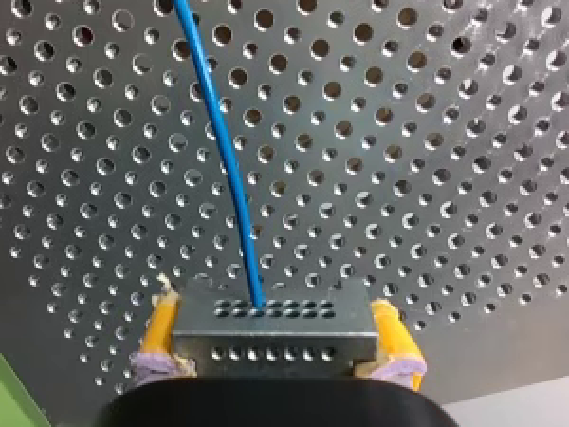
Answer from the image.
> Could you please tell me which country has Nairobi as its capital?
Kenya
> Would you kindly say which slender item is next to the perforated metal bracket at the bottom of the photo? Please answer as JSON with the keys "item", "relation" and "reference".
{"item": "blue cable or rod", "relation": "next to", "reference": "perforated metal bracket"}
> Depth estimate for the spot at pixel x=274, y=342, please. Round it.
Around 12 cm.
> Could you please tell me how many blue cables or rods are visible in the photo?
There is one blue cable or rod.
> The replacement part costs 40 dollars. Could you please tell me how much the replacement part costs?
The replacement part costs 40 dollars.
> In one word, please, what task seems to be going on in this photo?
Manipulation
